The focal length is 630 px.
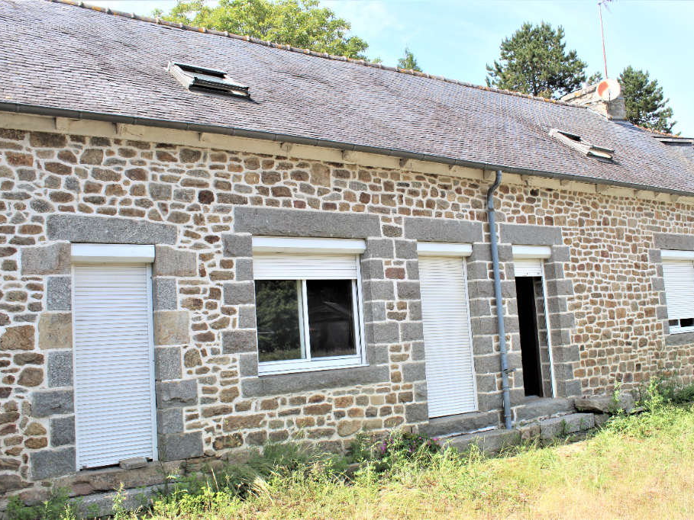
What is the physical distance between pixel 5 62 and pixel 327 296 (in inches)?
156

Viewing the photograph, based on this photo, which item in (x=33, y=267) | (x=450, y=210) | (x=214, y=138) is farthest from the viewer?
(x=450, y=210)

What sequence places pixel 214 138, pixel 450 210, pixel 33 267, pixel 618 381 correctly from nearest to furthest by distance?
pixel 33 267, pixel 214 138, pixel 450 210, pixel 618 381

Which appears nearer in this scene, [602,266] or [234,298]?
[234,298]

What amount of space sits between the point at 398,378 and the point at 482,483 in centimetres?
167

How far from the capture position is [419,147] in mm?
7643

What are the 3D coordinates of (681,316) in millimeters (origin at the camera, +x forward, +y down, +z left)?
(10680, 975, -5731)

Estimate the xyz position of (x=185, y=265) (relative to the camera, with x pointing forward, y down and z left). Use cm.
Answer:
(600, 5, 153)

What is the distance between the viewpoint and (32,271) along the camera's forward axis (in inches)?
208

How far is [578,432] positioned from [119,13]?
8.63 m

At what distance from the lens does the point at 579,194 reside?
9.44m

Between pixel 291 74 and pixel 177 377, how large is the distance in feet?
16.5

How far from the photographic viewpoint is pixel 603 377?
9205 millimetres

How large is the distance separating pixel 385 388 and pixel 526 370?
11.1 feet

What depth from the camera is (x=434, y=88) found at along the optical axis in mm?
11163

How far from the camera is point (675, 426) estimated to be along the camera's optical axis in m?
7.55

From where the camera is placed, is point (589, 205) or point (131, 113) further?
point (589, 205)

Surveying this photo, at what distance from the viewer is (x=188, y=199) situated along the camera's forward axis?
611 centimetres

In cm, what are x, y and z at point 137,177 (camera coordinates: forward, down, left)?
(589, -77, 195)

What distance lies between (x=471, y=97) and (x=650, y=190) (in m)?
3.55

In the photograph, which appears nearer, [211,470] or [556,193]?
[211,470]

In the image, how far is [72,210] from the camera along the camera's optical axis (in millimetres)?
5544

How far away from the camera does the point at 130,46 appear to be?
7952mm
